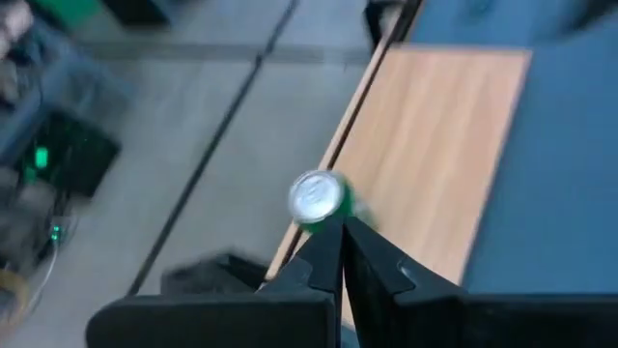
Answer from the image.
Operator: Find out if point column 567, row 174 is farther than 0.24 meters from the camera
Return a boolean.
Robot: true
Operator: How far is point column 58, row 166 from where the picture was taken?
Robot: Relative to the camera, point column 58, row 166 sits at a depth of 2.02 meters.
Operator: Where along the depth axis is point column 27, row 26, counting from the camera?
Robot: From the lens, point column 27, row 26 is about 2.06 meters away.
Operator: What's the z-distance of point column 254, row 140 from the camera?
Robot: Measured from the camera, point column 254, row 140 is 1.73 meters away.
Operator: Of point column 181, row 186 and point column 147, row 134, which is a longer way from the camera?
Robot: In terms of distance to the camera, between point column 181, row 186 and point column 147, row 134 the larger belongs to point column 147, row 134.
